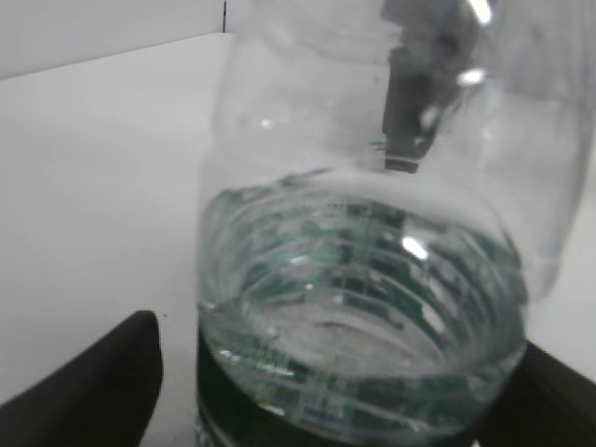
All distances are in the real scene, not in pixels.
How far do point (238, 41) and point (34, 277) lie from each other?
50.0 cm

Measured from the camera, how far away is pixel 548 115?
0.527 m

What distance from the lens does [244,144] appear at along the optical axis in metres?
0.350

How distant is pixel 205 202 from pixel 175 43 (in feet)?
1.244

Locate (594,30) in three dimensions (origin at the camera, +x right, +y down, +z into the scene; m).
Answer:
(0.344, -0.207, 0.535)

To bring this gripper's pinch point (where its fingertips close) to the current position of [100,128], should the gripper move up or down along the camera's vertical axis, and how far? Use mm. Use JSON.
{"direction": "up", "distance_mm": 90}

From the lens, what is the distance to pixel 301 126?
399 millimetres

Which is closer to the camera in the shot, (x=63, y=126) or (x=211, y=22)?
(x=63, y=126)

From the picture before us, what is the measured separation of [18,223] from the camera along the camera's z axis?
231 millimetres

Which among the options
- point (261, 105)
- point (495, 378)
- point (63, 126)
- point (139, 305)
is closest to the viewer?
point (495, 378)

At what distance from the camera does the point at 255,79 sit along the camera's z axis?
493 mm

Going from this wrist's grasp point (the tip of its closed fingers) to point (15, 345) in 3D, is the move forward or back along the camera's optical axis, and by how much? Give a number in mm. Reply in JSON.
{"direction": "forward", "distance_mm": 49}

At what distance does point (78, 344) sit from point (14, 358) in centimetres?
2.1

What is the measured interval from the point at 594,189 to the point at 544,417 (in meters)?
0.351

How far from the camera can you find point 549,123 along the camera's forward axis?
0.503 m

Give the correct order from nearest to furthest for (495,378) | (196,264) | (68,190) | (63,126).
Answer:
1. (495,378)
2. (196,264)
3. (68,190)
4. (63,126)

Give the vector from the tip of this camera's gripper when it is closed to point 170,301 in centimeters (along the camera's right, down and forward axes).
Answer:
(-5.7, 0.9, 7.9)

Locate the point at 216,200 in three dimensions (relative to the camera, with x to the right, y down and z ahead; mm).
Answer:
(-49, -4, 274)

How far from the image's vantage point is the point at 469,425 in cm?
9.8

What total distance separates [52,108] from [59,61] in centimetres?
11.6

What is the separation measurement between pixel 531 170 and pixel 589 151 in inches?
4.14

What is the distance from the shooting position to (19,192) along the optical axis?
25.4 cm

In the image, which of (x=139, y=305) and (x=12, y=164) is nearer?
(x=139, y=305)

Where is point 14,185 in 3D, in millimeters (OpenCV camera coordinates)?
(-159, -13, 259)

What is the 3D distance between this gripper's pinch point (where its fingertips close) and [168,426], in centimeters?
6.7

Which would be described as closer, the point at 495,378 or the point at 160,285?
the point at 495,378

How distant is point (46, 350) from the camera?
0.557ft
